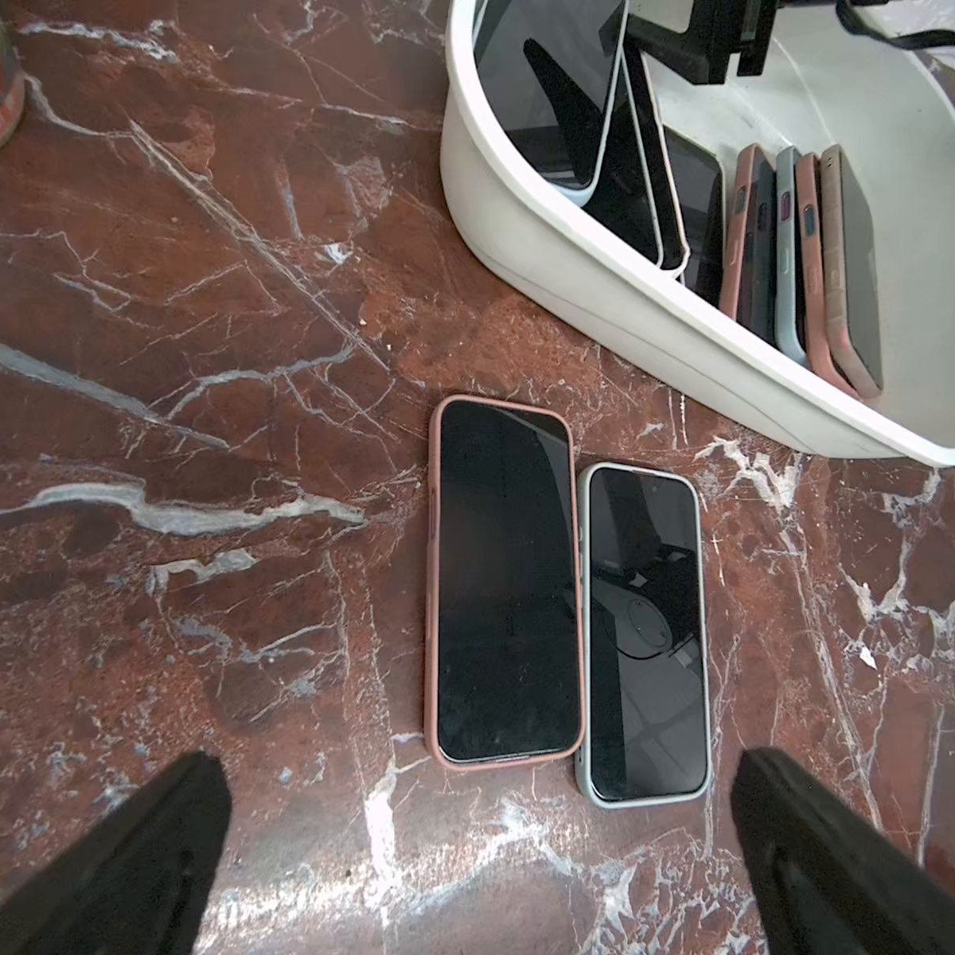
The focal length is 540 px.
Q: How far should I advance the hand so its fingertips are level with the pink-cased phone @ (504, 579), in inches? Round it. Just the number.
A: 5
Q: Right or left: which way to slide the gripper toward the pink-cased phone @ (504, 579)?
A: right
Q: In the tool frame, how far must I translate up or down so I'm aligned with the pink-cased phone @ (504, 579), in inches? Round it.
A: 2 down
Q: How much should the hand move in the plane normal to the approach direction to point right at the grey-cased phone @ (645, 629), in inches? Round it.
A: 3 to the right / 4 down
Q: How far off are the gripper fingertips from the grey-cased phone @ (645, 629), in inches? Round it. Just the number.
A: 7
